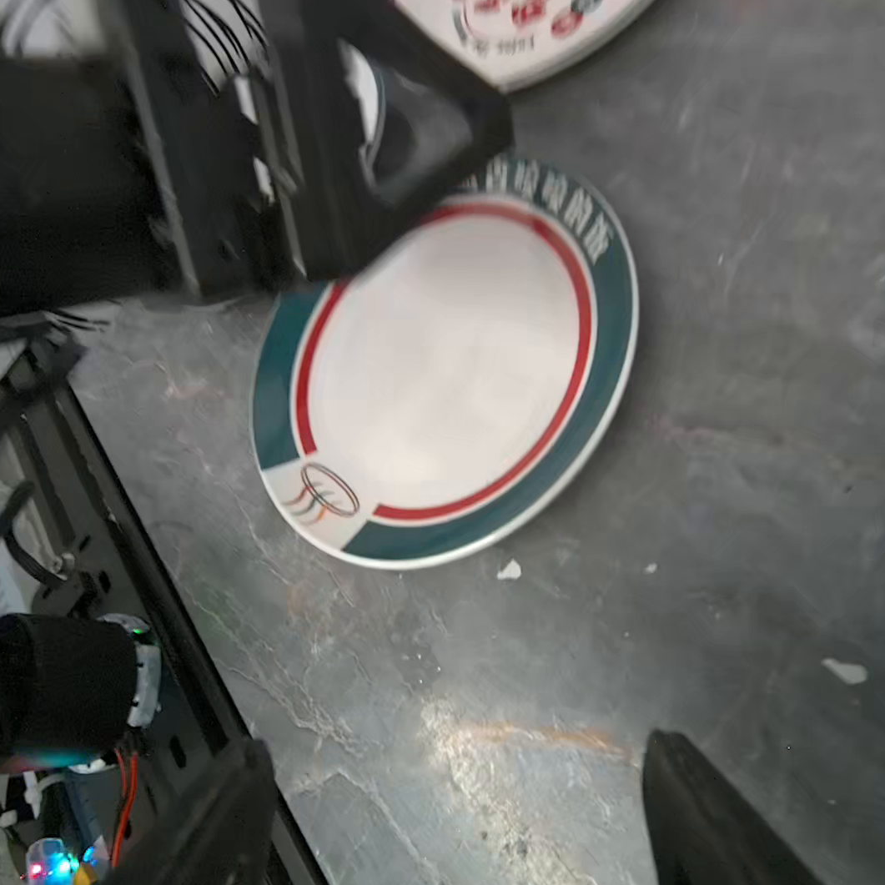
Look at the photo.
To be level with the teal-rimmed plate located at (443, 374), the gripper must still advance 197 millimeters.
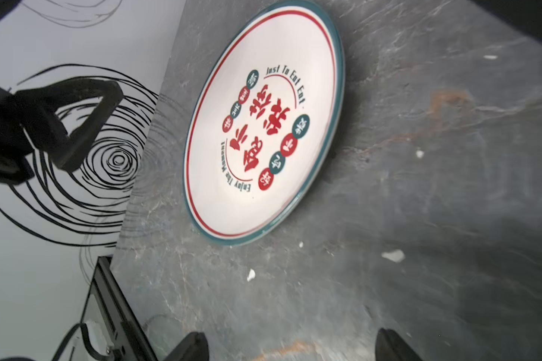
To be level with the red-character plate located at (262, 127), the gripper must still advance 168 millimeters.
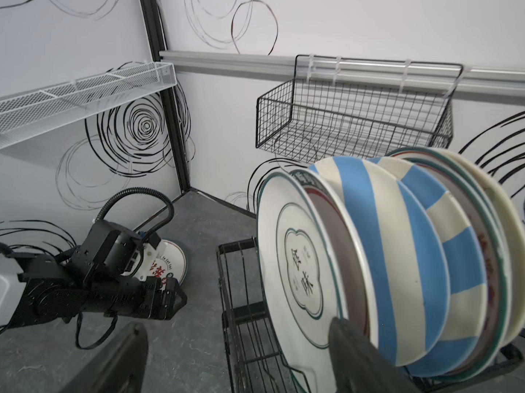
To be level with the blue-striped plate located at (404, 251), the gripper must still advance 96 millimeters.
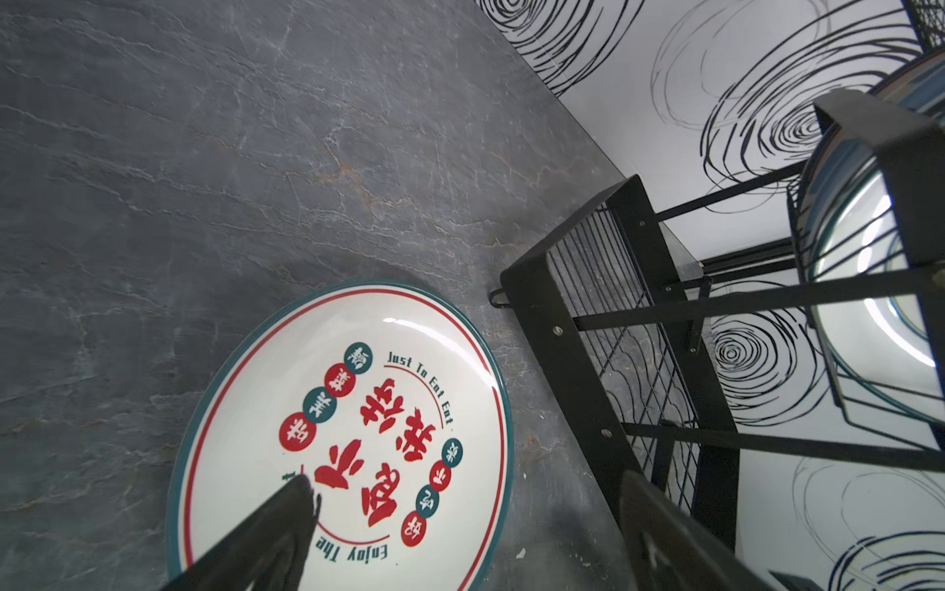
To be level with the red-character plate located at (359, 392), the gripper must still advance 96 millimeters.
